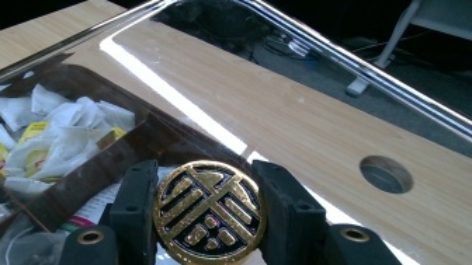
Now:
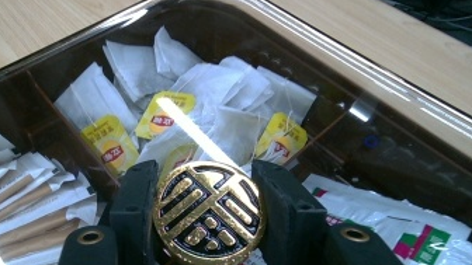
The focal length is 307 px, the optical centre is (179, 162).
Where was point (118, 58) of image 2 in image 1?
[3, 106]
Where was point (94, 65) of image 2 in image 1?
out of view
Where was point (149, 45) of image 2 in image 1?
[28, 96]
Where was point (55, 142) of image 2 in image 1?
out of view
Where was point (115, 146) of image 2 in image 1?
[0, 160]
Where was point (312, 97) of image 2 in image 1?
[132, 115]
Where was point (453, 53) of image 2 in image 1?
[263, 78]
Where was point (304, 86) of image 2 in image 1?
[128, 109]
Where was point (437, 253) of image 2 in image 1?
hidden
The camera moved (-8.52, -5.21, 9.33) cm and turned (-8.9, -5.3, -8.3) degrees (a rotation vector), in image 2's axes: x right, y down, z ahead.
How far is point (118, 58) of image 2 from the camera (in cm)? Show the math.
Same point in image 1: (3, 106)
Lens distortion: small
Corrected for the turn = (3, 106) rotated by (8.9, 5.3, 8.3) degrees = (45, 36)
Disparity in x = 45 - 118 = -73 px
Pixels from centre = 45 - 179 = -134 px
Depth = (focal length × move right - pixels from centre × move ahead) / disparity = (307 × (-8.52) - (-134) × 9.33) / (-73) = (-2615.64 - (-1250.22)) / (-73) = -1365.42 / (-73) = 18.7 cm
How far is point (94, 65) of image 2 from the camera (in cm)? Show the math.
Same point in image 1: out of view, so can't triangulate
Estimated depth ≈ 17.4 cm
